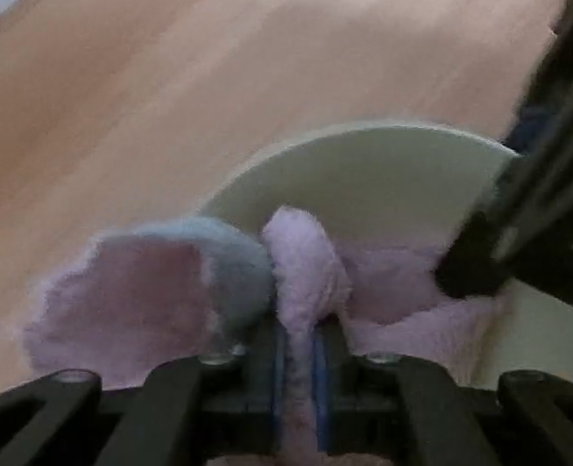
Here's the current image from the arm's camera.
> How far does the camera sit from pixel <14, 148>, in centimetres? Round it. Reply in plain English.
Pixel <14, 148> appears at a camera distance of 28 cm.
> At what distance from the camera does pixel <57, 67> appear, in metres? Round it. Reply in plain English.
Relative to the camera, pixel <57, 67> sits at a depth of 0.30 m.
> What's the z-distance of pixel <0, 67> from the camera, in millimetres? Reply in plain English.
Looking through the camera, pixel <0, 67> is about 307 mm away.
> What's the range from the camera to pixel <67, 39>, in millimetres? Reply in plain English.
Along the camera's viewing axis, pixel <67, 39> is 303 mm out.
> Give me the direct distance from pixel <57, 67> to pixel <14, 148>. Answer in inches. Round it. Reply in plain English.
The actual distance between pixel <57, 67> and pixel <14, 148> is close to 2 in.
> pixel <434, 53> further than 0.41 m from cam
No.
